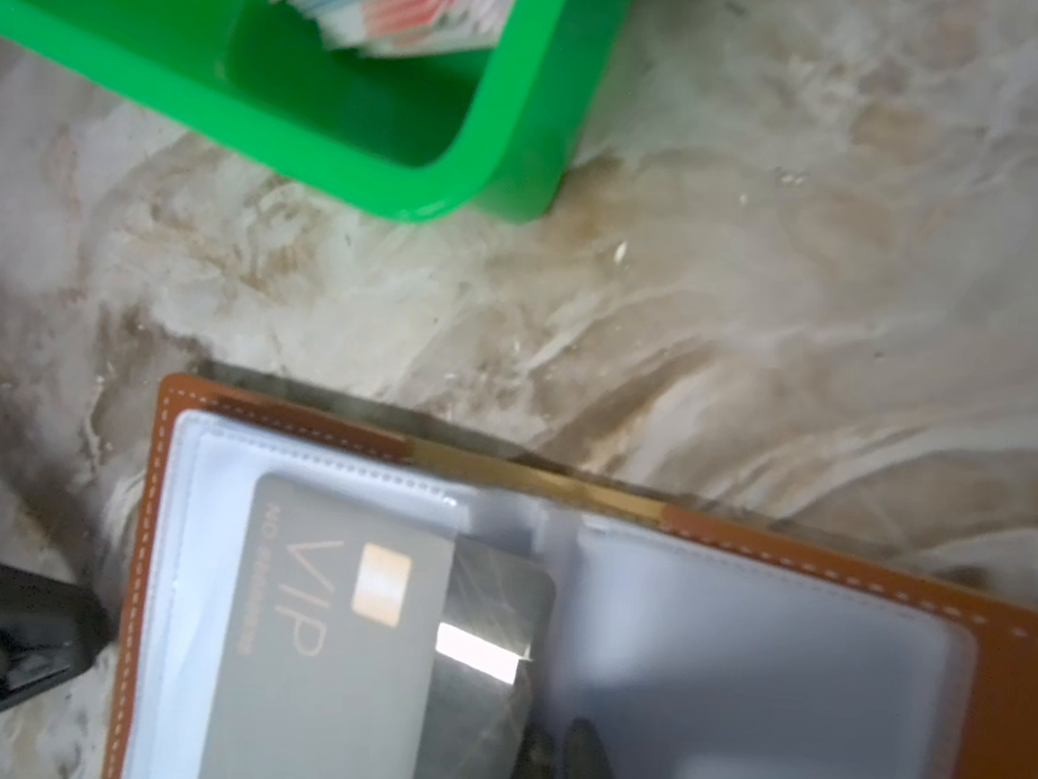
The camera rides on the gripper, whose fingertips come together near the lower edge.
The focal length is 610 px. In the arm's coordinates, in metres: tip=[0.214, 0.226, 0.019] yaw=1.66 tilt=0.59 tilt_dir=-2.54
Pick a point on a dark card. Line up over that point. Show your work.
Dark card: at (354, 691)
Spot straight below the gripper: (576, 740)
Gap right in the image ≈ -0.032 m
Gap up in the image ≈ 0.009 m
Image right, in the arm's axes = (cos(yaw), sin(yaw)) = (cos(1.66), sin(1.66)) = (-0.089, 0.996)
Image up, in the arm's axes = (-sin(yaw), cos(yaw)) = (-0.996, -0.089)
Move = gap right * image right + gap up * image up = -0.032 * (-0.089, 0.996) + 0.009 * (-0.996, -0.089) = (-0.006, -0.033) m
New position = tip + move = (0.214, 0.226) + (-0.006, -0.033) = (0.208, 0.193) m
Distance to move = sqrt((-0.006)^2 + (-0.033)^2) = 0.034 m
Lined up before the move (within 0.02 m)? 0.034 >= 0.02, so no
